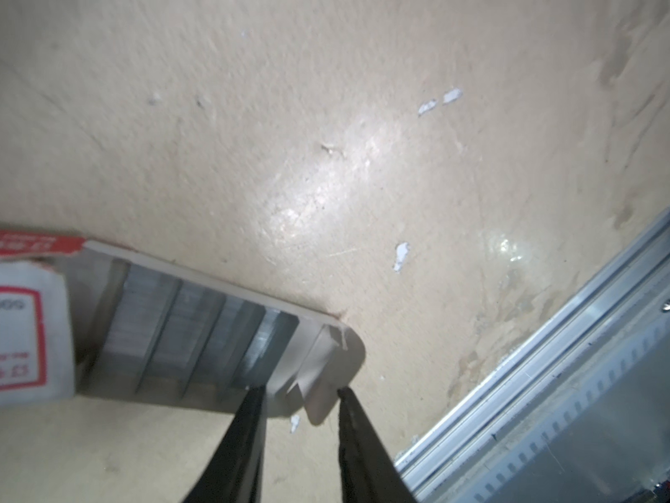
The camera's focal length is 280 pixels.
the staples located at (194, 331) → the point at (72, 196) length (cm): 5
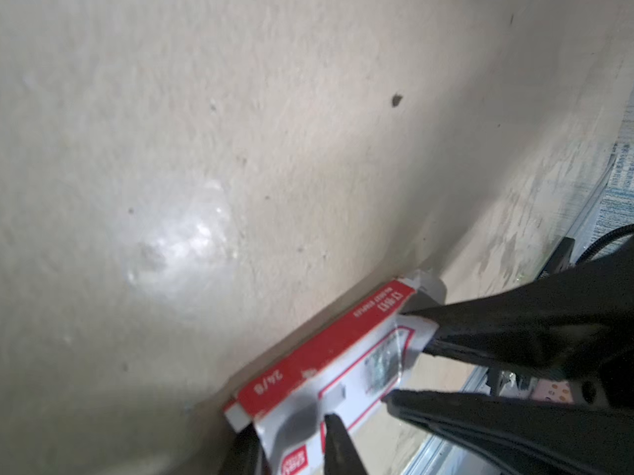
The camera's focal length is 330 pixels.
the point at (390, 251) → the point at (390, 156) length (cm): 3
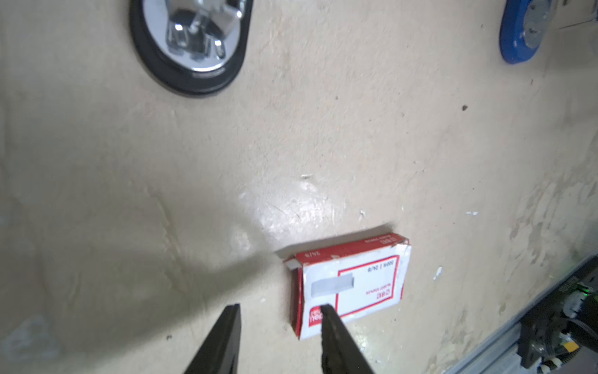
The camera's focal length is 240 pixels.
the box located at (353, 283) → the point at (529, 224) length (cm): 22
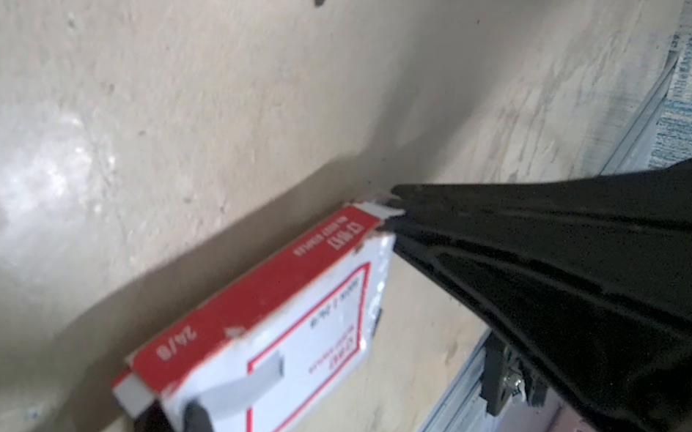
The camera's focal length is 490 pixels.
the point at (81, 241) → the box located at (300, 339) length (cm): 6
